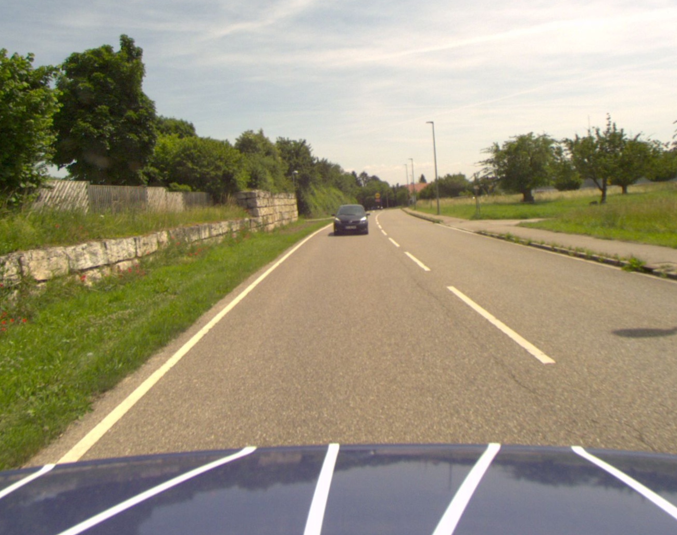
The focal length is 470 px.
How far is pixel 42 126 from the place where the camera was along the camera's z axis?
9.01m

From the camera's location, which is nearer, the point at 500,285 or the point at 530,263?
the point at 500,285

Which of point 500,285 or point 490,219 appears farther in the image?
point 490,219

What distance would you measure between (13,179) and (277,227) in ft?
70.2

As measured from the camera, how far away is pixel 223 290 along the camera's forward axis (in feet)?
30.7

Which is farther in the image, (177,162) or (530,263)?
(177,162)

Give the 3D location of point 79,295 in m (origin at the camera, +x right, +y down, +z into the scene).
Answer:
(-4.81, 0.49, 8.89)

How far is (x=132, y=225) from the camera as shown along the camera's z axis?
516 inches

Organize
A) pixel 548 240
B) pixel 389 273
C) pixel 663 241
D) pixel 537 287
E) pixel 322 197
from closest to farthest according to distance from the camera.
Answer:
pixel 537 287 → pixel 389 273 → pixel 663 241 → pixel 548 240 → pixel 322 197

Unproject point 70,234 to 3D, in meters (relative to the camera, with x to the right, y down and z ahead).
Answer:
(-5.51, -0.70, 9.69)

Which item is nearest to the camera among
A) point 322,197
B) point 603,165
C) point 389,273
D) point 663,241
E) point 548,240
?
point 389,273

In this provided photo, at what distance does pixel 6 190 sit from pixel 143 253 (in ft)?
10.6

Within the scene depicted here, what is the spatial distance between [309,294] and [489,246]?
8.51 metres

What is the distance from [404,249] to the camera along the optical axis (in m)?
15.9

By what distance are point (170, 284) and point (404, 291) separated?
5.07 m

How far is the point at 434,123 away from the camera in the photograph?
4065 centimetres

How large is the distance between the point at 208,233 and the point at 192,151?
9.35 m

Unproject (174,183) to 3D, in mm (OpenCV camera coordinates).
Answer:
(-9219, -4768, 26152)

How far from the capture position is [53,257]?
27.7ft

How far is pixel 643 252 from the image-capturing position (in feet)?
35.7

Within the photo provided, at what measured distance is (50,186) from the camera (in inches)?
470

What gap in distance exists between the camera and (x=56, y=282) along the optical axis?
26.8 feet

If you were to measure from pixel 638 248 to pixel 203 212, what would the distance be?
55.0 feet
